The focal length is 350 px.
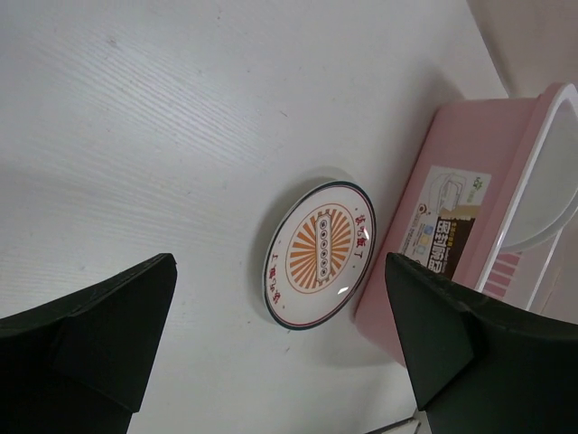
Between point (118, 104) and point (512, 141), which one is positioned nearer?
point (118, 104)

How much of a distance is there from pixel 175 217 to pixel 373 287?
310 millimetres

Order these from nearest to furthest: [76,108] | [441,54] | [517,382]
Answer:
[517,382] < [76,108] < [441,54]

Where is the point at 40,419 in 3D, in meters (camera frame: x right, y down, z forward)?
(-0.053, 0.042, 0.074)

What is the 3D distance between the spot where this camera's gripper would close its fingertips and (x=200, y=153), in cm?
16.4

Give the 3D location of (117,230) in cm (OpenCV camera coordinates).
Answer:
(-12.7, 0.6, 25.6)

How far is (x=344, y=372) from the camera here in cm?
54.7

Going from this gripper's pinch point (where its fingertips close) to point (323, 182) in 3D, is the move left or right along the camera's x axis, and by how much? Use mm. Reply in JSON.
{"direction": "right", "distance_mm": 41}

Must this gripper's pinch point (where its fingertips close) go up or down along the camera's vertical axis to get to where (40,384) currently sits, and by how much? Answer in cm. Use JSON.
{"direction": "down", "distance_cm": 1.7}

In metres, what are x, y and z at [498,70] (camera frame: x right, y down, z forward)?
(0.357, -0.260, 0.602)

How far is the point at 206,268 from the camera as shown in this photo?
318mm

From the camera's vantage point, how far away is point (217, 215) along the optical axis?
12.20 inches

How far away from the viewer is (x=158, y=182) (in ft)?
0.872

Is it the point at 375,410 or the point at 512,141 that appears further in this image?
the point at 375,410

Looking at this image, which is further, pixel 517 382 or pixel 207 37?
pixel 207 37

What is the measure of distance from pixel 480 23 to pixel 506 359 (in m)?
0.597

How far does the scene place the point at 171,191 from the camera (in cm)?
27.5

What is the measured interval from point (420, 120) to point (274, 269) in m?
0.294

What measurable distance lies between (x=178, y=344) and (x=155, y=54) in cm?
24.1

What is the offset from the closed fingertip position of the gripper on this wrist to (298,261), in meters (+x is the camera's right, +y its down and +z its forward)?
(0.013, 0.028, 0.243)

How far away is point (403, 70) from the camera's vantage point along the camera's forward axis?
0.420 meters

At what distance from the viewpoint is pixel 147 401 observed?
1.046ft

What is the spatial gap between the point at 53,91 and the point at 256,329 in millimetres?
285

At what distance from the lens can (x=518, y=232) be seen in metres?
0.392

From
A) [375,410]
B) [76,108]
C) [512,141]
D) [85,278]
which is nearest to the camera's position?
[76,108]

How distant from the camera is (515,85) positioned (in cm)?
64.6

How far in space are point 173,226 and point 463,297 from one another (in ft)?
0.782
